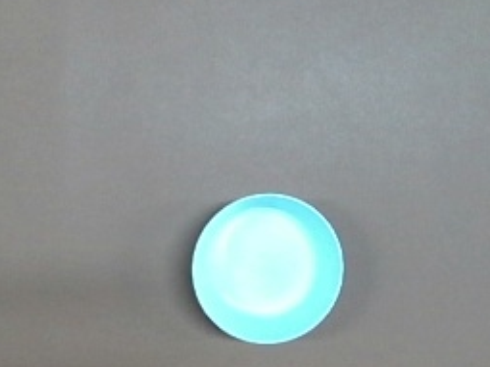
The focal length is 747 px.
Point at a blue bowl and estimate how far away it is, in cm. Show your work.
Position in the image: (266, 267)
Opposite edges: (191, 270), (345, 270)
Size in the image = 345 - 191 = 154 px
Actual size ≈ 12.1 cm
Distance = focal length · actual size / size in the image = 747 · 12.1 / 154 = 58.7 cm
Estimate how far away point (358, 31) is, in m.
0.59
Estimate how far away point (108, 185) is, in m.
0.62
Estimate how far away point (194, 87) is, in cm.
60.2
